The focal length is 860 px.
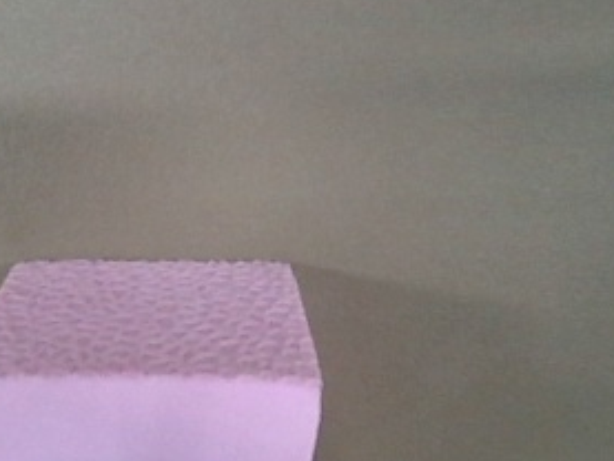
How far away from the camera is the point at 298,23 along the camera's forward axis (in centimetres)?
17.4

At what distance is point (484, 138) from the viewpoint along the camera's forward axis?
0.185 metres

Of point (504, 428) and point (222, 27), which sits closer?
point (222, 27)

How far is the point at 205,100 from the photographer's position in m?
0.176

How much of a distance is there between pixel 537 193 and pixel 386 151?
0.034 meters

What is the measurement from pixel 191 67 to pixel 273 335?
0.059 meters

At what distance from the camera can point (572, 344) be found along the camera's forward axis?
0.200 m

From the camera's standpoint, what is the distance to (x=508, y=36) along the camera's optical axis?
0.179 m

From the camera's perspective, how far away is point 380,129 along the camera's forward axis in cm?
18.2

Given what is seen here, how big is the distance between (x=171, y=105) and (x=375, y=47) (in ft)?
0.142

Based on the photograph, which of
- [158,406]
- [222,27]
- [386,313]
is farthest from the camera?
[386,313]

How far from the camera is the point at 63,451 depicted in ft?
0.443

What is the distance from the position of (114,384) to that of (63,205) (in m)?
0.060

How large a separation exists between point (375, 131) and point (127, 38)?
0.055 meters

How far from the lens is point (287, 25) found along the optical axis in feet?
0.570

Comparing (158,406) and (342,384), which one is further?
(342,384)

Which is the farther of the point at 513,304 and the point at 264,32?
the point at 513,304

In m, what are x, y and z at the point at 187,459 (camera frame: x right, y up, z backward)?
(-0.019, -0.037, -0.138)

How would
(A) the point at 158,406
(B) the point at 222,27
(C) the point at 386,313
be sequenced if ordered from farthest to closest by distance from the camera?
(C) the point at 386,313 > (B) the point at 222,27 > (A) the point at 158,406

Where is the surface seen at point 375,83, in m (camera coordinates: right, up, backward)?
(0.014, 0.030, -0.179)

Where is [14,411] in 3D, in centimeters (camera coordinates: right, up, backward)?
(-4.6, -2.9, -13.2)

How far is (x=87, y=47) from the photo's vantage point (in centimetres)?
17.0

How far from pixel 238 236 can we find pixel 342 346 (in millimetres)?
35
